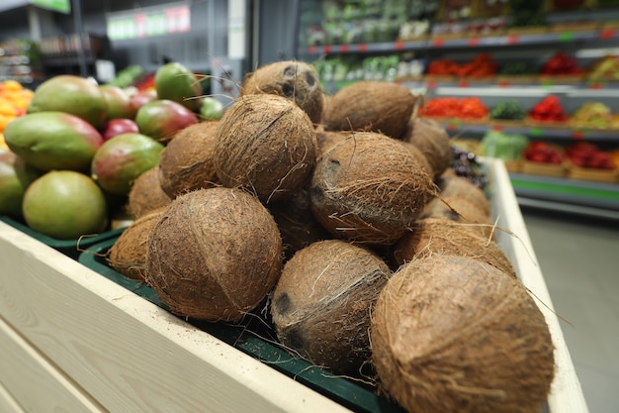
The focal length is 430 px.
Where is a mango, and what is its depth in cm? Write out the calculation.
Pixel: (53, 141)
Edge pixels: (4, 133), (99, 147)
Apparent size = √((99 − 4)² + (147 − 133)²) = 96 px
Actual size ≈ 11.7 cm
Depth = focal length × actual size ÷ apparent size = 430 × 11.7 ÷ 96 = 52.4 cm
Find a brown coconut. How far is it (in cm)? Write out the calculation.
Pixel: (214, 255)
Edge pixels: (161, 300), (266, 209)
Apparent size = √((266 − 161)² + (300 − 209)²) = 139 px
Actual size ≈ 10.7 cm
Depth = focal length × actual size ÷ apparent size = 430 × 10.7 ÷ 139 = 33.1 cm
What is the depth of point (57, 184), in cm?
50.3
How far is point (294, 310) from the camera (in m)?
0.33
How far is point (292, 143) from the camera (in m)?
0.37
